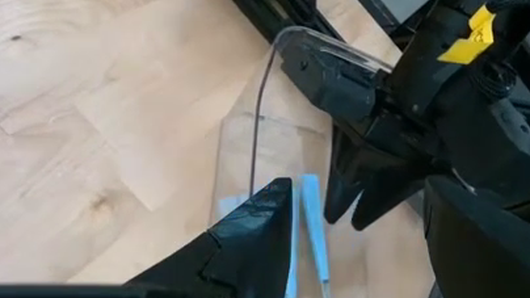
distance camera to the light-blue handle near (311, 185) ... 370 mm
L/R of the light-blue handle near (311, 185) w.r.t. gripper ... Left
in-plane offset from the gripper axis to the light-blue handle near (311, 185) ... Left: 13 mm, then down: 121 mm
